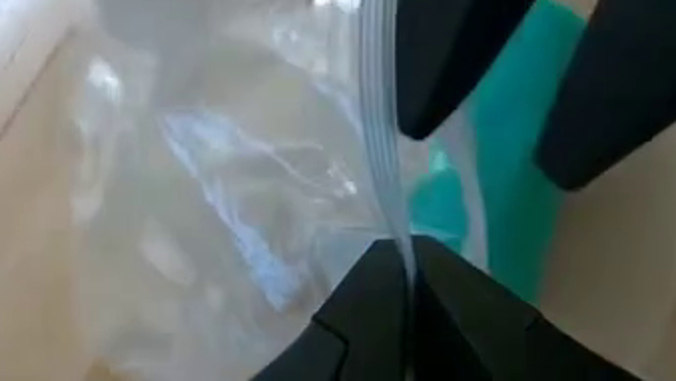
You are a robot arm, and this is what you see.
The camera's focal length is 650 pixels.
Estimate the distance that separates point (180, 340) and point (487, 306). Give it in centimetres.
approx. 17.1 centimetres
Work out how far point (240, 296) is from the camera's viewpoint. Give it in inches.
approx. 8.9 inches
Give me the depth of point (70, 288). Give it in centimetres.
approx. 24.1 centimetres
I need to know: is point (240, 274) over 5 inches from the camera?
yes
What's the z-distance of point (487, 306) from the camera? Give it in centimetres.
approx. 7.8 centimetres
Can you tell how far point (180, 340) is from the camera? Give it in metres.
approx. 0.228 metres
